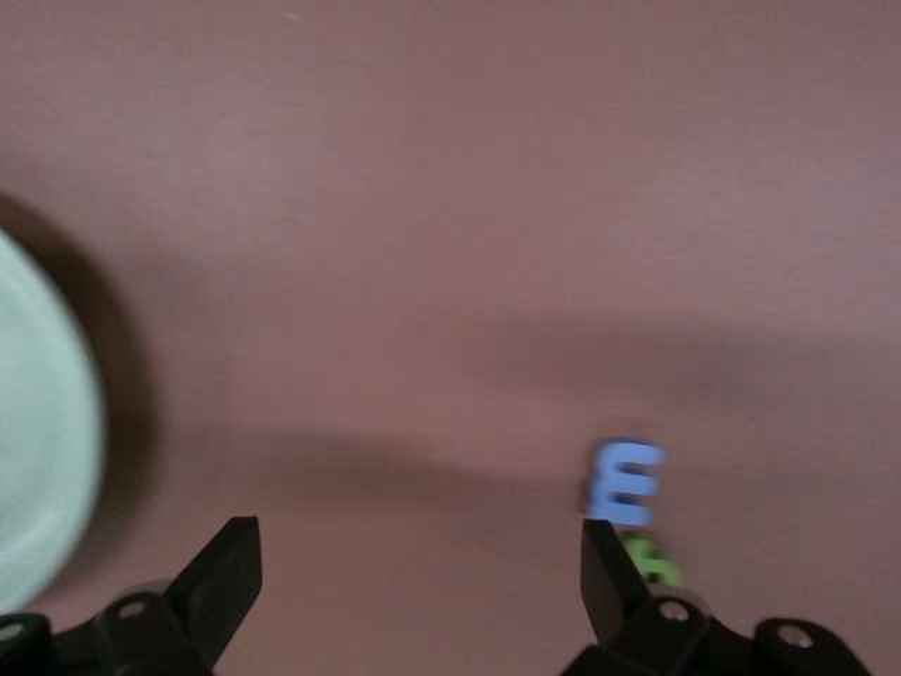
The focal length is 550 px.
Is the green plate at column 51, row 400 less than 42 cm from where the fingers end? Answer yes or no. Yes.
